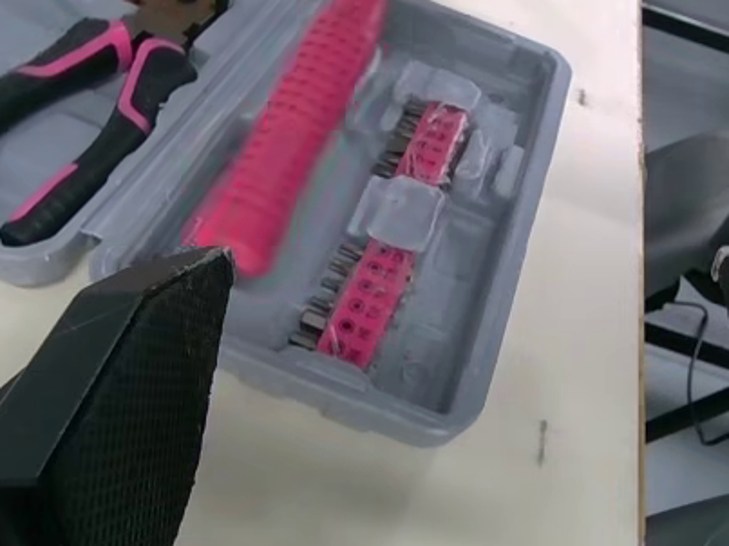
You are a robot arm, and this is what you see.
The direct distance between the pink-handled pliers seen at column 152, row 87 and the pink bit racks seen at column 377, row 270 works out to 107 mm.
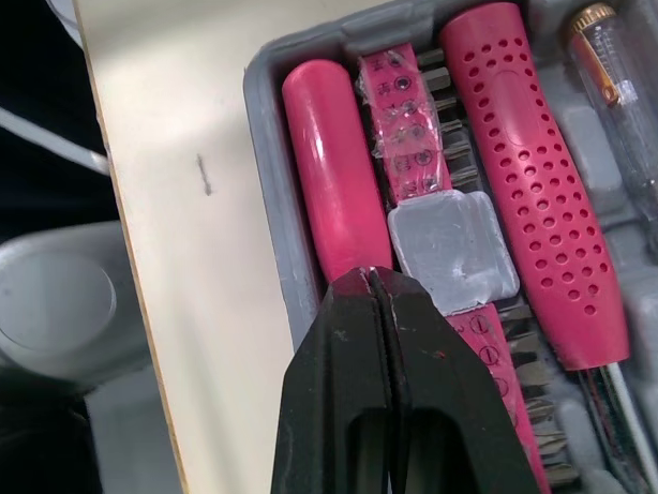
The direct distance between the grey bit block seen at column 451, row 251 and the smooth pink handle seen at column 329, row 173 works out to 38 mm.
